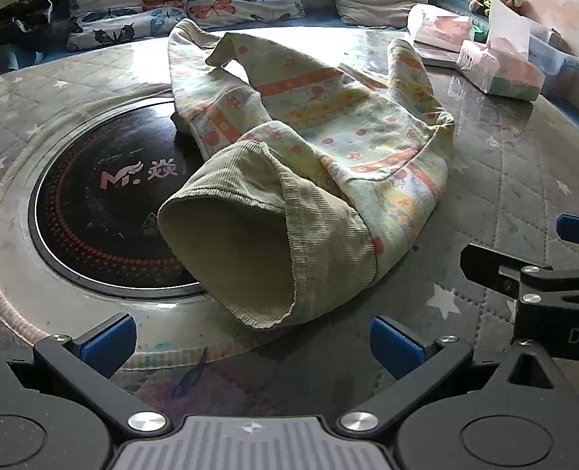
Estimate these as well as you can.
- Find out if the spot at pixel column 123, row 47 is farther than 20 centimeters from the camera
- Yes.
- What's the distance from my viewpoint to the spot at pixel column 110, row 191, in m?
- The camera is 0.253 meters from the spot at pixel column 110, row 191.
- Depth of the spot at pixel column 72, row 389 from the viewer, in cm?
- Close to 6.5 centimeters.
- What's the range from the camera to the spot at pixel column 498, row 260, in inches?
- Approximately 5.9 inches.
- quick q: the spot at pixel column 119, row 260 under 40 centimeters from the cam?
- Yes.
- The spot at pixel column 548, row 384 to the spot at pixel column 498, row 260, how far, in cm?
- I'd say 9.6 centimeters.
